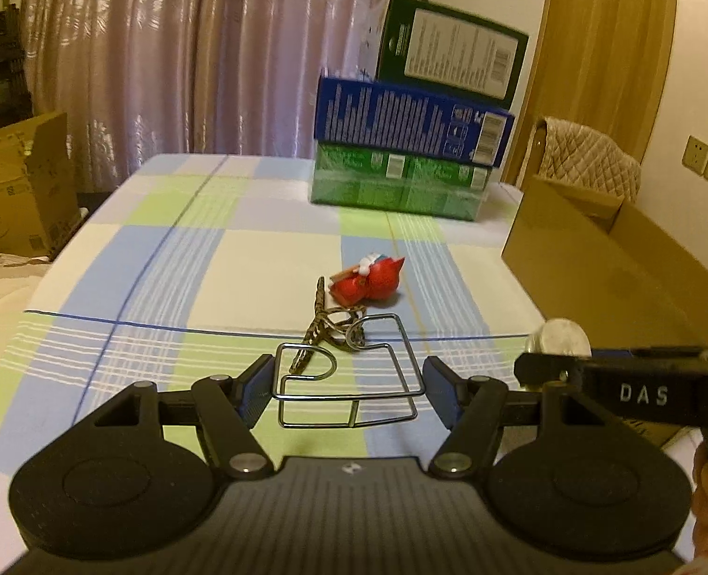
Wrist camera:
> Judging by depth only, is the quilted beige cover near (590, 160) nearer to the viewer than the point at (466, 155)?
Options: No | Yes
No
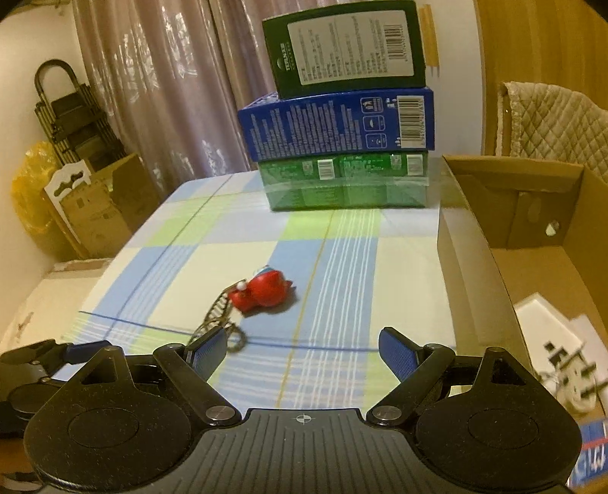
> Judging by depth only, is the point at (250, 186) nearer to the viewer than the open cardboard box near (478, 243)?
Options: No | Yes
No
